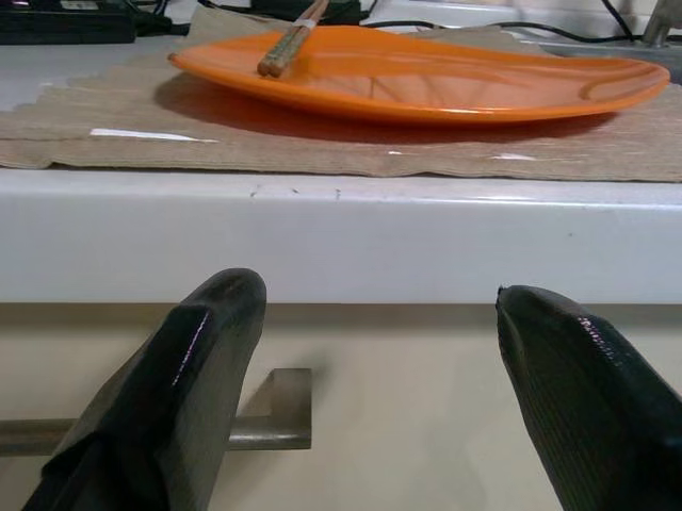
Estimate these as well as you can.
The range from the camera to the metal drawer handle at column 271, row 416 is 16.6 cm.
The straight-line distance between the metal drawer handle at column 271, row 416 and point column 637, row 294 is 13.7 cm.
Point column 191, row 256 sits 12.2 cm from the camera.
Along the camera's viewing axis, point column 206, row 296 is 8.3 cm out.
Point column 539, row 272 is at a depth of 13.4 cm.
Measured from the camera, point column 637, row 294 is 14.2 cm away.
